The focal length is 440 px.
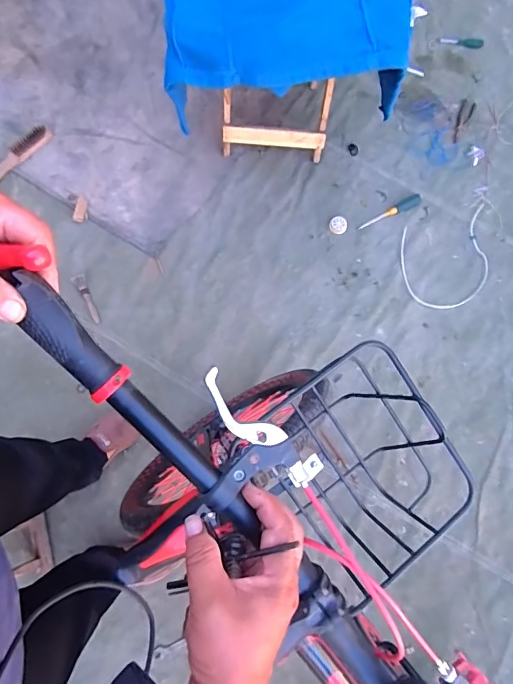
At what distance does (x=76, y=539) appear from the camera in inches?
44.33

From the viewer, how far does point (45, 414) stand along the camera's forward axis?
119.0cm

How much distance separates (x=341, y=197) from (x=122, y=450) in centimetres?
95.9

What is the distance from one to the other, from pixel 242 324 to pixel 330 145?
0.618 m

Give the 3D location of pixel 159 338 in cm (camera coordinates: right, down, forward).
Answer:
(-27.4, -1.0, 125.3)

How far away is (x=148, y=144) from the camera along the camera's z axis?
137.7 cm

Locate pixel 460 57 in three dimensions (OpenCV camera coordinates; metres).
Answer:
(0.647, -0.900, 1.408)

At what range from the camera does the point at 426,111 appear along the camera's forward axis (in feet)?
4.533

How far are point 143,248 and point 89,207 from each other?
214mm

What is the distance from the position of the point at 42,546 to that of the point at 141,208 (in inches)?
37.72

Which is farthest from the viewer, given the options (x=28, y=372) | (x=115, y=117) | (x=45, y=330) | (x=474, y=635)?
(x=115, y=117)

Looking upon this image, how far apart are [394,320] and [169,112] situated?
930mm

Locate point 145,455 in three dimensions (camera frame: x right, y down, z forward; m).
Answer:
(-0.295, 0.302, 1.183)

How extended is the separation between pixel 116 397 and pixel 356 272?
1.070 meters

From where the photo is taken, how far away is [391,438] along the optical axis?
1149 mm

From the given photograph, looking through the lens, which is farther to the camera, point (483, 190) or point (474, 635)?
point (483, 190)

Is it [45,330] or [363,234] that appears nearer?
[45,330]

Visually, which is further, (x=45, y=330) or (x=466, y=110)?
(x=466, y=110)

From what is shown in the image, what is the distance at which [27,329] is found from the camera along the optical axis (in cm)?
30.8

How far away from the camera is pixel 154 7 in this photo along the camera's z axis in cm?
146.9

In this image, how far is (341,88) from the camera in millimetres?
1388

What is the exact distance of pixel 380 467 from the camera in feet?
3.926

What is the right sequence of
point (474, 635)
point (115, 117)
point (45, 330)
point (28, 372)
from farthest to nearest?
1. point (115, 117)
2. point (28, 372)
3. point (474, 635)
4. point (45, 330)
